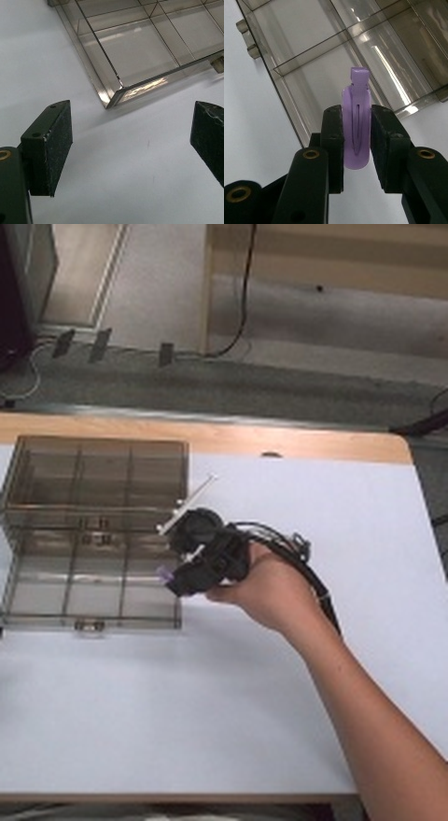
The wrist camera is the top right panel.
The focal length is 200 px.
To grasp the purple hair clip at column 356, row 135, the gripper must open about 13 mm.
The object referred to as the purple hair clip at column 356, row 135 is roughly 47 mm long.
